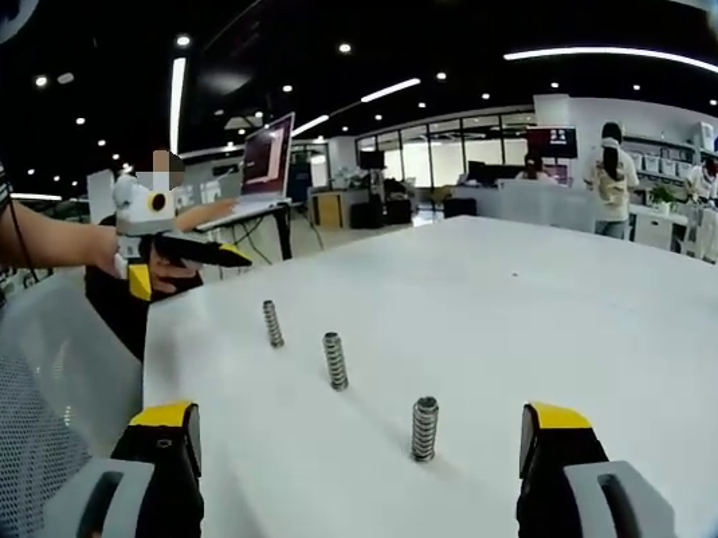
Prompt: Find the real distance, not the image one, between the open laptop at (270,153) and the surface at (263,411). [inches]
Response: 29.5 in

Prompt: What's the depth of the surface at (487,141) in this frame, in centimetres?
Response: 495.3 cm

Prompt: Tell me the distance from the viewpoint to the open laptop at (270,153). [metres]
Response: 0.773 m

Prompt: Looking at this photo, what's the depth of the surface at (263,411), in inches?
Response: 8.7 in

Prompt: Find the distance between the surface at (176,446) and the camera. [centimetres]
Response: 6.3 cm

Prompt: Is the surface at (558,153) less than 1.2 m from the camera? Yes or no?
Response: No

